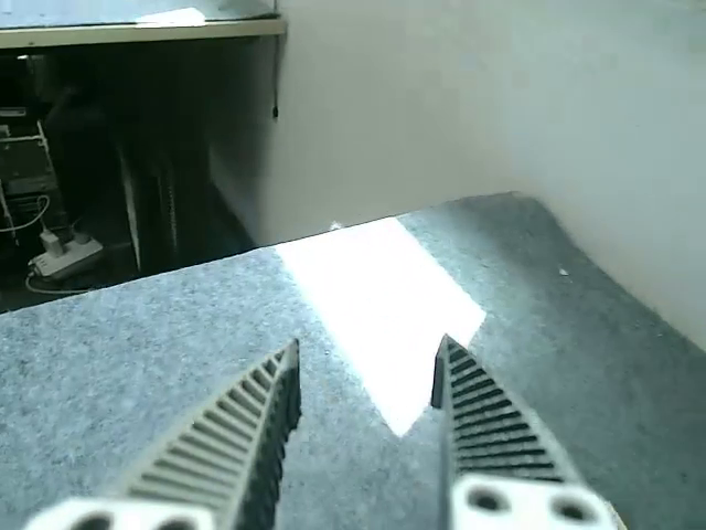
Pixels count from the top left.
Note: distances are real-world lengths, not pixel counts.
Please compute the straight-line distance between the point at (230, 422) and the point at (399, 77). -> 662 millimeters
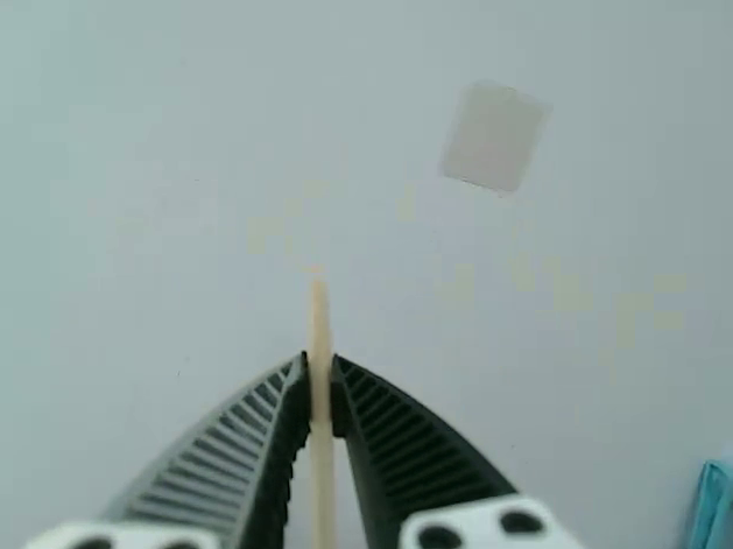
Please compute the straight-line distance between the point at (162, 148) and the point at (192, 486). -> 239 millimeters
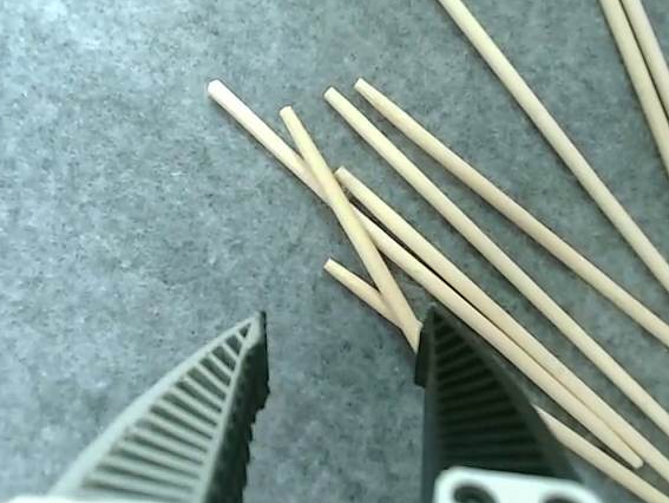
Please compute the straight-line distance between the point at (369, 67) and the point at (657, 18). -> 118 millimeters
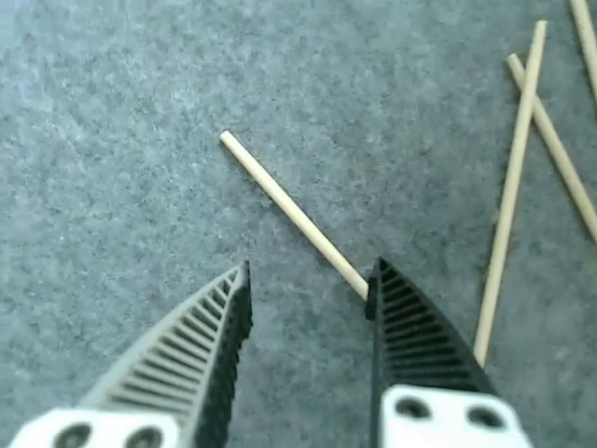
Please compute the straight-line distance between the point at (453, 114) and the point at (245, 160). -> 98 millimeters
